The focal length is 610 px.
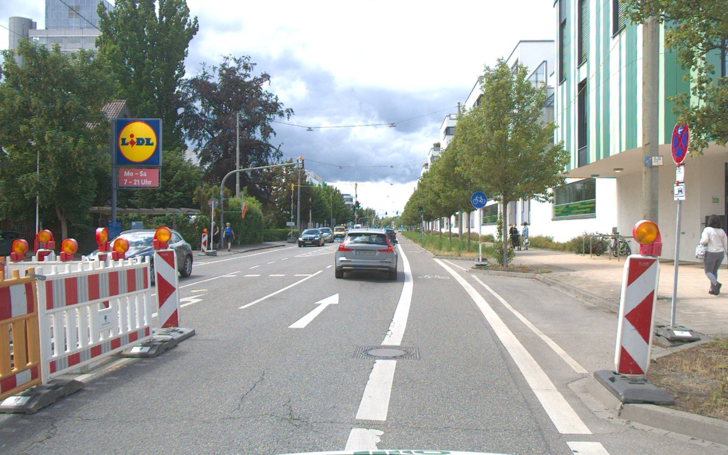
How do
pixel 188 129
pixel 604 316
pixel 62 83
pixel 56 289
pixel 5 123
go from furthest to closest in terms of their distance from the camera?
pixel 188 129, pixel 62 83, pixel 5 123, pixel 604 316, pixel 56 289

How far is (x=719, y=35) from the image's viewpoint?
5.81 meters

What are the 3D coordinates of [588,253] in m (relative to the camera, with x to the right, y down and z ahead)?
(9.99, 1.30, 28.03)

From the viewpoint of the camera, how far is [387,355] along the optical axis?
714 centimetres

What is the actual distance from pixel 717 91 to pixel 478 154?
1570cm

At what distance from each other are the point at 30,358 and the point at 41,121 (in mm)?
27964

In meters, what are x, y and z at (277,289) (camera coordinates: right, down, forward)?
(-2.23, 1.51, 14.75)

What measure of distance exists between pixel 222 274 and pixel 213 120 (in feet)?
169

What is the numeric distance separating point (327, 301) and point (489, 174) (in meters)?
10.5

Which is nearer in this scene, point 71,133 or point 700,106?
point 700,106

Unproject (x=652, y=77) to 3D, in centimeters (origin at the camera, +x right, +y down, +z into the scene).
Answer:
(563, -277, 1219)

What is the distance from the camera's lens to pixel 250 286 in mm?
15880

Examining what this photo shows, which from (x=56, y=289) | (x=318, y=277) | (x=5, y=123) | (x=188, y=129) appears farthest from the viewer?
(x=188, y=129)

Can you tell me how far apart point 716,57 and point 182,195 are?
40.5m

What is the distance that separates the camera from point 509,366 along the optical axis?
22.0 feet

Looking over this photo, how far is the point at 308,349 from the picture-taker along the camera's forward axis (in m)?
7.33

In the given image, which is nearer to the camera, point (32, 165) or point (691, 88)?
point (691, 88)

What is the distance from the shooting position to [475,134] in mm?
22012

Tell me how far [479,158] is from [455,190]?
10.9 meters

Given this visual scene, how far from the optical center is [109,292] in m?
6.54

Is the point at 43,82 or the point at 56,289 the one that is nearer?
the point at 56,289

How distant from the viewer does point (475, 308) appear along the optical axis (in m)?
11.6

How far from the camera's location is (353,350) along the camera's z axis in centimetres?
730
